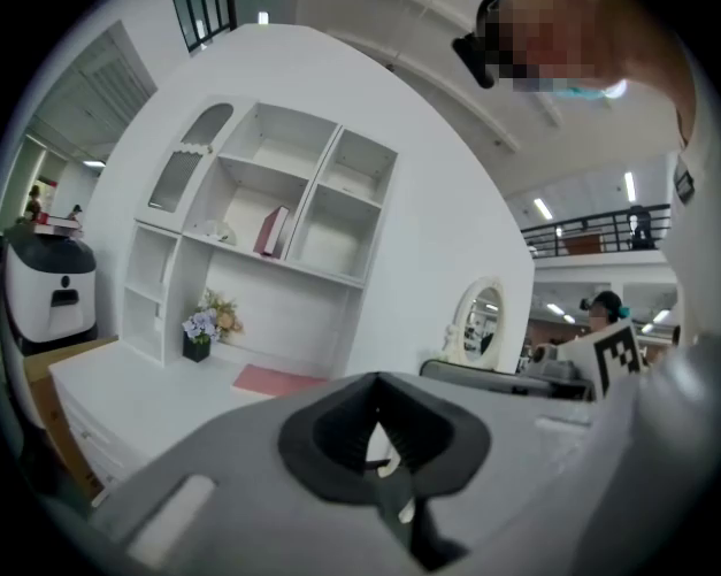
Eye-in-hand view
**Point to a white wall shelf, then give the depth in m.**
(322, 259), 0.810 m

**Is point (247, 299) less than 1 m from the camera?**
Yep

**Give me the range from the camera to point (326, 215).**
0.802 m

